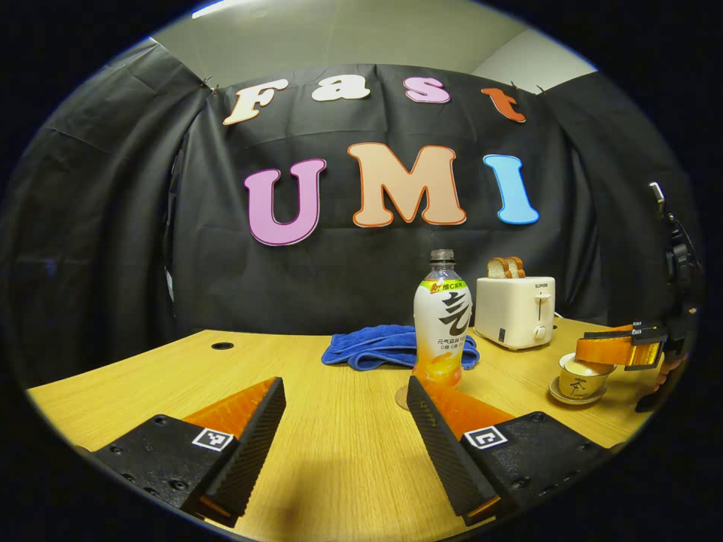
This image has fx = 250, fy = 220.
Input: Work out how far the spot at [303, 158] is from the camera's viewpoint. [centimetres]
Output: 69.0 cm.
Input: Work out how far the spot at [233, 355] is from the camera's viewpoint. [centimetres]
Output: 42.2 cm.
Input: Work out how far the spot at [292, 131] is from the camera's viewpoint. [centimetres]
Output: 69.1 cm.
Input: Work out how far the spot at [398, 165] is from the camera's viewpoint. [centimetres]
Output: 68.1 cm.
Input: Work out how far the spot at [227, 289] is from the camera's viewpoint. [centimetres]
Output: 67.8 cm.
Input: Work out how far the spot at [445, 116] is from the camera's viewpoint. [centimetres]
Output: 68.3 cm.
